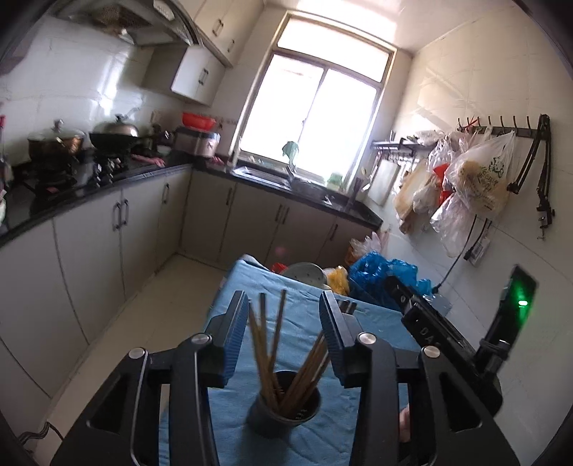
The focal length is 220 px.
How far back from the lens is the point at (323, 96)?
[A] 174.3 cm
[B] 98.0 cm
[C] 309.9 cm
A
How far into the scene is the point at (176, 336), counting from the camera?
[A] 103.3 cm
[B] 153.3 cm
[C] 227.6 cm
A
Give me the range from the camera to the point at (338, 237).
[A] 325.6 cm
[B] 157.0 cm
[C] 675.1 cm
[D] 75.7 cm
B
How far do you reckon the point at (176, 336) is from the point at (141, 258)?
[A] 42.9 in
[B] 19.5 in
B
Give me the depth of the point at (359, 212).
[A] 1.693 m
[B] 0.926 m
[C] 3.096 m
A
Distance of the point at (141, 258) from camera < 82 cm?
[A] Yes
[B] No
B
